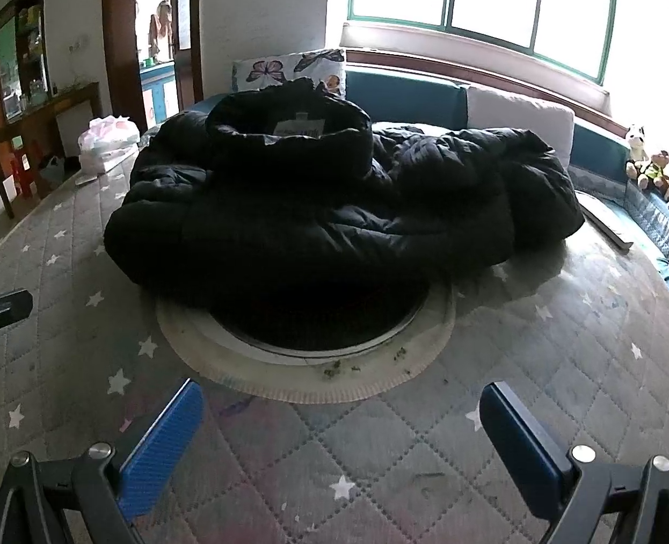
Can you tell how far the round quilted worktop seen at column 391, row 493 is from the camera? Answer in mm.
Roughly 153 mm
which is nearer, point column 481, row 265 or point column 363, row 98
Point column 481, row 265
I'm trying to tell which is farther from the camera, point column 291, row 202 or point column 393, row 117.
Point column 393, row 117
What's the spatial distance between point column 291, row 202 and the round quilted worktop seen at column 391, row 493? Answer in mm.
Roughly 213 mm
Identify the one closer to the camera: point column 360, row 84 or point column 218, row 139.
Point column 218, row 139
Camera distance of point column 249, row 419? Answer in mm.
Roughly 188 mm
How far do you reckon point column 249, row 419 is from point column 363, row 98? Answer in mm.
Roughly 1735 mm
